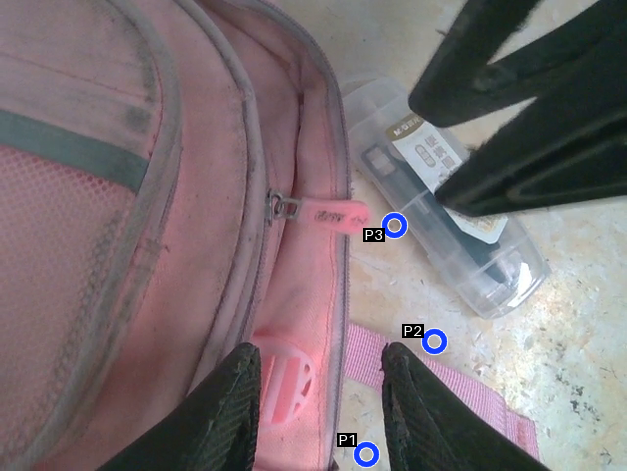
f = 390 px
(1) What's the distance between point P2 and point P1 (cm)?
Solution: 6.1 cm
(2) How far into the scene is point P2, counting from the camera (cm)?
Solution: 18.4 cm
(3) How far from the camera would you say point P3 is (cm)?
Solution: 19.5 cm
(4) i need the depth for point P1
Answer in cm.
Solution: 17.6 cm
